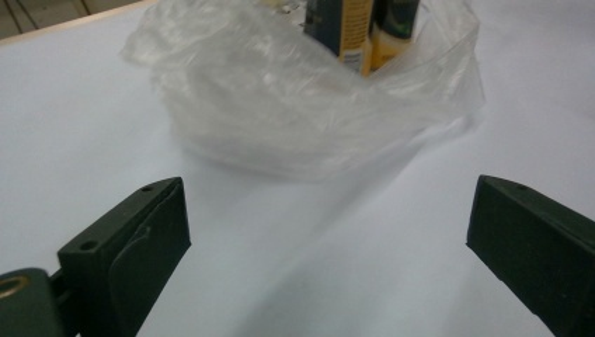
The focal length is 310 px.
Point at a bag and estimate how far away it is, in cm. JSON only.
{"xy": [267, 128], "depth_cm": 22.5}
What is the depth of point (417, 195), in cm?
19.6
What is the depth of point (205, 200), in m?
0.19
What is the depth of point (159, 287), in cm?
7.5
